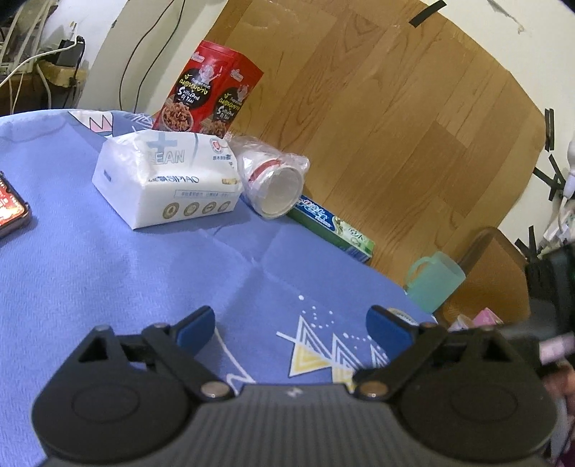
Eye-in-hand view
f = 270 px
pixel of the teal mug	(435,280)
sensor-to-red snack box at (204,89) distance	29.1 centimetres
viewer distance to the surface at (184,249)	20.1 centimetres
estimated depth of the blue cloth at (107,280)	13.4 centimetres
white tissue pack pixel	(165,179)
